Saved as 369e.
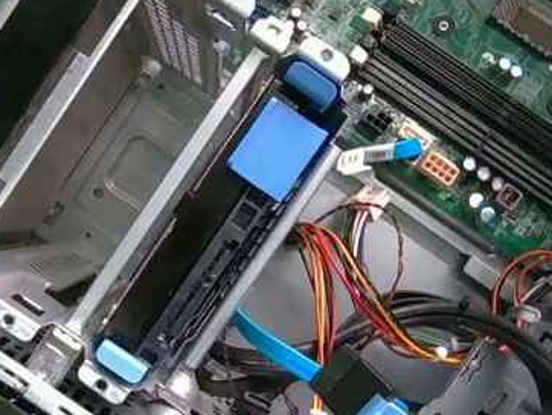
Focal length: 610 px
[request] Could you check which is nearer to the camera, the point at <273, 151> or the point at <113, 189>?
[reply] The point at <273, 151>
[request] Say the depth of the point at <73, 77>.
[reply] 17.6 cm
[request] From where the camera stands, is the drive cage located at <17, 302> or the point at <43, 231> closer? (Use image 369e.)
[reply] The drive cage located at <17, 302>
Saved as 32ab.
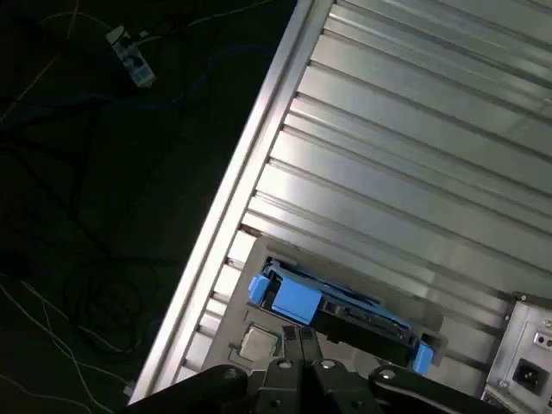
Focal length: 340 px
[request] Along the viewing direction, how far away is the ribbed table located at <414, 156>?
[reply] 37.4 cm
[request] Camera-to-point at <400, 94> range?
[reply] 37.7 cm
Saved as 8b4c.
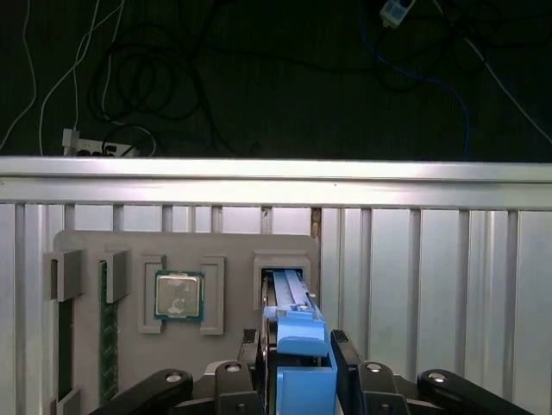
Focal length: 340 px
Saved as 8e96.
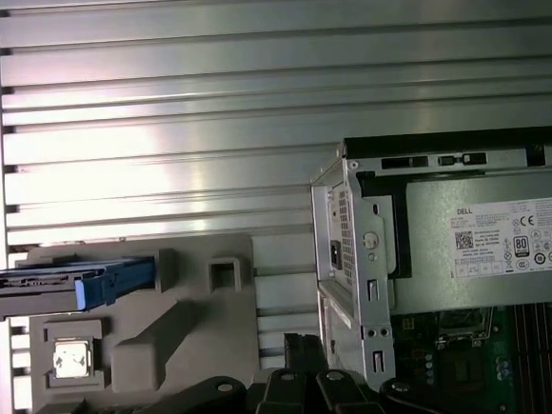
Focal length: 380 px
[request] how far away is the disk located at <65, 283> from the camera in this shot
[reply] 21.6 cm
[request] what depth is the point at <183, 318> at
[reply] 33.4 cm
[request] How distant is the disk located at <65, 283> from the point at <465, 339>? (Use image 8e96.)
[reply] 33.8 cm
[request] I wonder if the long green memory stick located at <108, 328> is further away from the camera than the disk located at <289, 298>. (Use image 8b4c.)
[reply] Yes
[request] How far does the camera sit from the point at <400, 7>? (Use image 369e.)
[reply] 34.0 cm
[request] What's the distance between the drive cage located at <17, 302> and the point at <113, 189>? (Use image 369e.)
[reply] 15.5 cm
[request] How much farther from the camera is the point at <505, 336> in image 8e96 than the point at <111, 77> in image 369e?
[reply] 6.4 cm
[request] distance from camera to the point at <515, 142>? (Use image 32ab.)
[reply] 37.3 cm
